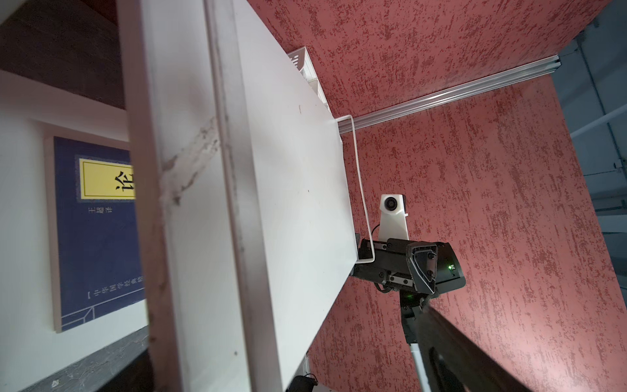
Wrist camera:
> Checking: how far is the board at (292, 190) from the surface at (549, 121), in cm? Format: JSON
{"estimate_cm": 94.3}
> what's the real distance the surface at (78, 122) to the surface at (543, 18)
Answer in cm. Format: JSON
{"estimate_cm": 87.4}
> Estimate the distance between the camera and the board at (292, 190). Answer in cm. Format: JSON
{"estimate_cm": 15.1}
